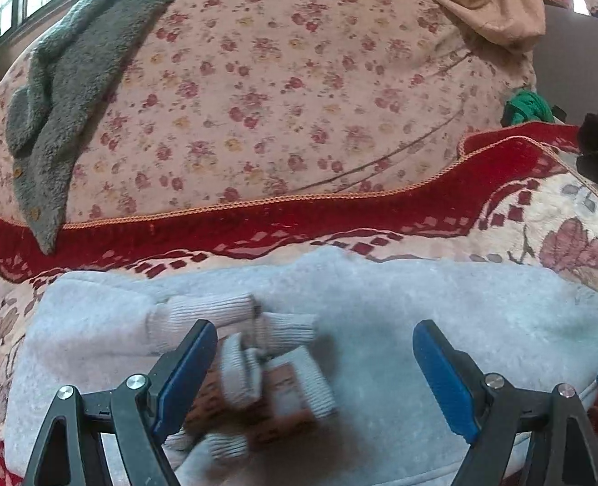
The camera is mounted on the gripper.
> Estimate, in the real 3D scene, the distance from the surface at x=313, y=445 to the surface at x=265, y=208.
About 35.5 centimetres apart.
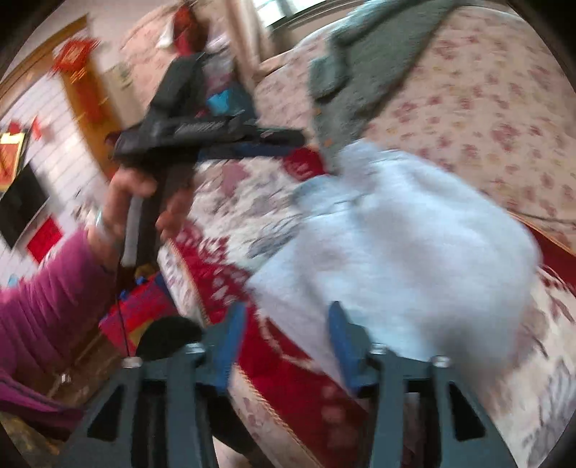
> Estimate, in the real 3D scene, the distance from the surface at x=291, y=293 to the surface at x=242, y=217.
About 34.5 centimetres apart.
